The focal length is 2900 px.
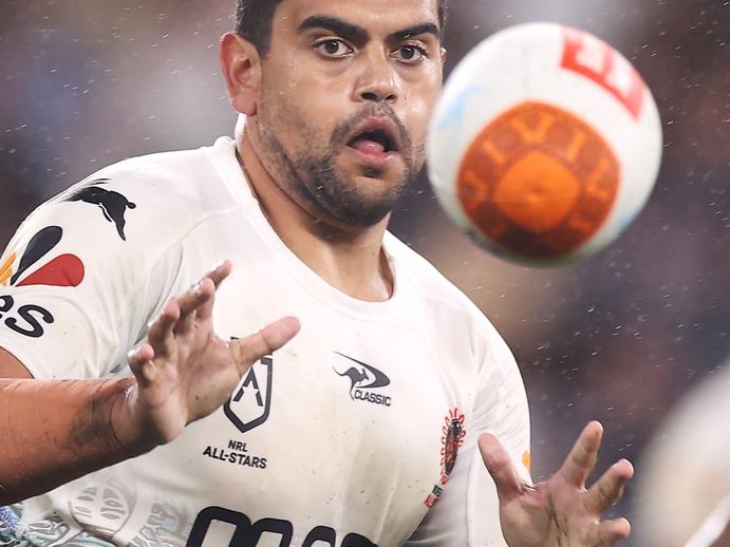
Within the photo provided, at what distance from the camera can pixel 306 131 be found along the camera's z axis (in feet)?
20.6

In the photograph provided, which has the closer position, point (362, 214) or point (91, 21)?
point (362, 214)

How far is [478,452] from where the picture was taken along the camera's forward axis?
22.0 feet

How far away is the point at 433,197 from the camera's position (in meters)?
13.5

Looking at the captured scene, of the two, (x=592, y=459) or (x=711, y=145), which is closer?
(x=592, y=459)

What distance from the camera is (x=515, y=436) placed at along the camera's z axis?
6.79 m

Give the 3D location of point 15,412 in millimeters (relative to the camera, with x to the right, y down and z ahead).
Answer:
(-561, 223, 4635)

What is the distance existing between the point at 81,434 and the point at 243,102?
2.19 m

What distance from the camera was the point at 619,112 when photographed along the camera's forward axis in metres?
5.39

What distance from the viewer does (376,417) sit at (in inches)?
240

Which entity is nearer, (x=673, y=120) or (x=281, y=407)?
(x=281, y=407)

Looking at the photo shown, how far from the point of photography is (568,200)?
206 inches

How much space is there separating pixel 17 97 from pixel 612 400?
3066 millimetres

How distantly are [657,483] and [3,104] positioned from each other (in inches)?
137

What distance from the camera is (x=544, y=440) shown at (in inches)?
506

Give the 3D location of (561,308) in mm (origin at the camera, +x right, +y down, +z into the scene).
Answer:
(903, 163, 13327)

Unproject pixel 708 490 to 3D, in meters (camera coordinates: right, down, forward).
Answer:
(1.39, 0.88, 11.79)

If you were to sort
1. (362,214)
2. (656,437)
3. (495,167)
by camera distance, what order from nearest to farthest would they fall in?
(495,167)
(362,214)
(656,437)

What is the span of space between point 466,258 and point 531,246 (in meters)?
8.15

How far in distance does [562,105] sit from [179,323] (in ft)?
3.55

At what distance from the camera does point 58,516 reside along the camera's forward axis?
5738 millimetres

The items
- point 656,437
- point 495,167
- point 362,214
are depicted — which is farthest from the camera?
point 656,437

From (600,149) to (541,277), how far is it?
8082mm
